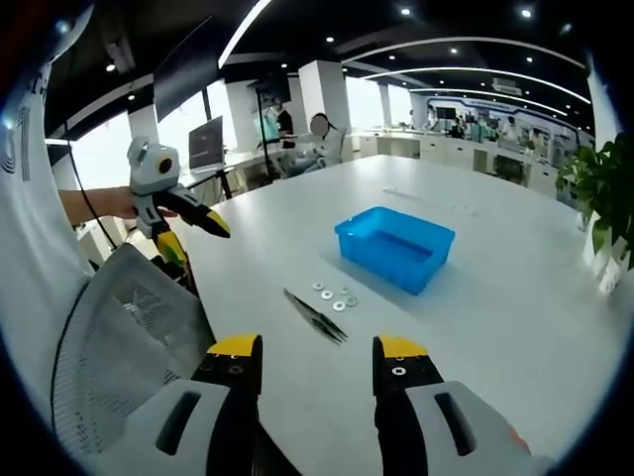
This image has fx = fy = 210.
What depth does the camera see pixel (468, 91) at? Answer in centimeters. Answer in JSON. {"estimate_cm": 333.6}
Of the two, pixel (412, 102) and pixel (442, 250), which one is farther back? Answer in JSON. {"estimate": "pixel (412, 102)"}
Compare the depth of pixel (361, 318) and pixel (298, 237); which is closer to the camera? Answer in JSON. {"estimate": "pixel (361, 318)"}
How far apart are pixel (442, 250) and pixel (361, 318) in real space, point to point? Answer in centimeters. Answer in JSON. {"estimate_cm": 14.1}
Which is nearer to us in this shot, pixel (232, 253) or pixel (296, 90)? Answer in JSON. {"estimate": "pixel (232, 253)"}
